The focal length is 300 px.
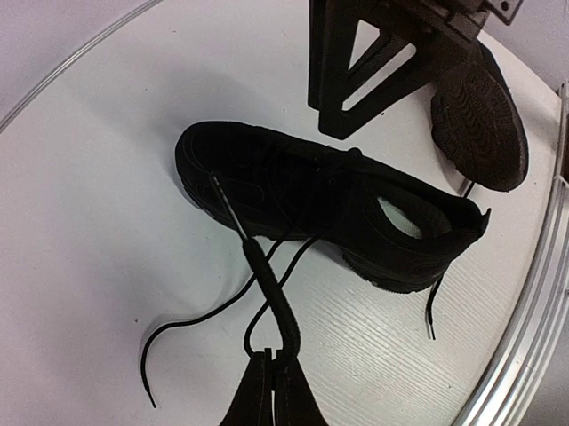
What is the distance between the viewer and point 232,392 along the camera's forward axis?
24.1 cm

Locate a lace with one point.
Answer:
[271, 297]

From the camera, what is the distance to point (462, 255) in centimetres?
29.6

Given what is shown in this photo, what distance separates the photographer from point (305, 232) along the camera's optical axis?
23.8 centimetres

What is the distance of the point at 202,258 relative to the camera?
0.926 feet

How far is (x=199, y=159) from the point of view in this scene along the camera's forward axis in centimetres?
24.9

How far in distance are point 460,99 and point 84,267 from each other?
1.515 feet

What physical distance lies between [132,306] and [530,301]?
453 millimetres

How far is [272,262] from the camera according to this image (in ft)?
0.934

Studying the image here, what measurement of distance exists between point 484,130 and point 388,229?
18.1 cm

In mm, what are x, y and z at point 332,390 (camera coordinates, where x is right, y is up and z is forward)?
(52, -172, 246)

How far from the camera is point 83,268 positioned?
0.886ft

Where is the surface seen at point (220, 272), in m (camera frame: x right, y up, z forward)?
(-0.053, -0.062, 0.278)

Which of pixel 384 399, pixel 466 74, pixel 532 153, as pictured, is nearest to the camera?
pixel 384 399

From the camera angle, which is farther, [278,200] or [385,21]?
[278,200]

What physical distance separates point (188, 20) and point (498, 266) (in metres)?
0.552

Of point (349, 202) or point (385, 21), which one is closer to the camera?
point (385, 21)

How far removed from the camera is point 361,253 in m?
0.228
